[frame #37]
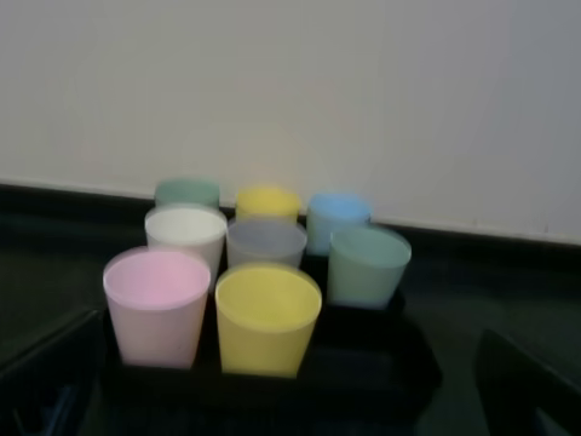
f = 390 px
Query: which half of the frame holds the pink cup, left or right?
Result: left
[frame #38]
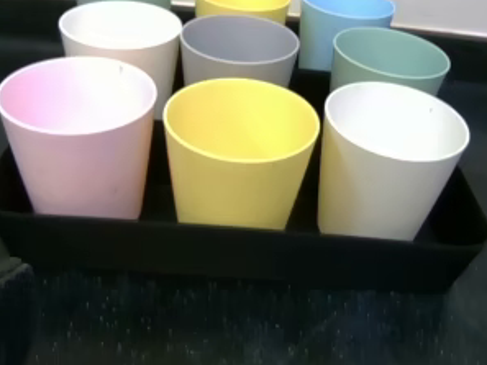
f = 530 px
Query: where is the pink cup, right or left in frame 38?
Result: left
